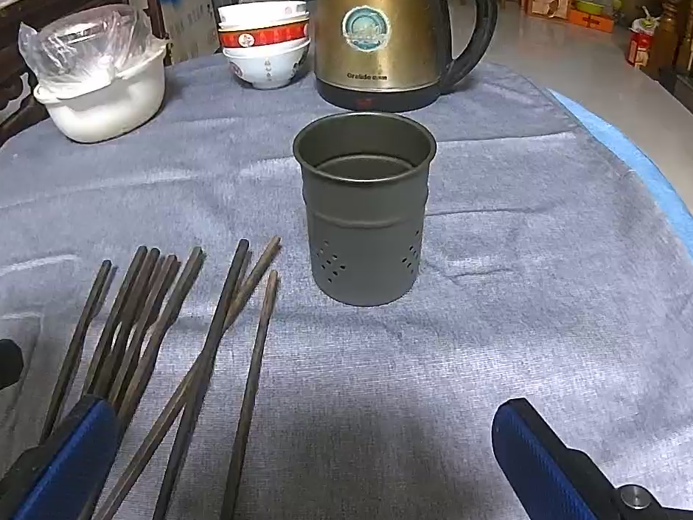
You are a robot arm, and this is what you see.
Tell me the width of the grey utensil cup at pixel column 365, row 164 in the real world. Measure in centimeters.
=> 6.9 centimeters.
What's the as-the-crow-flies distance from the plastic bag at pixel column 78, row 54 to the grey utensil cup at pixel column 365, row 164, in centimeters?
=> 37.3 centimeters.
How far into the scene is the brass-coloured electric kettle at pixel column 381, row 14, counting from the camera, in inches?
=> 16.4 inches.
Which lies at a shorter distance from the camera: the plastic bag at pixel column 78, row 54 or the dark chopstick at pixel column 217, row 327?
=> The dark chopstick.
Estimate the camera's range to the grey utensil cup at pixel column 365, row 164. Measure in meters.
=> 0.290 meters.
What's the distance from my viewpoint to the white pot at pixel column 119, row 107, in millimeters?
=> 489 millimeters.
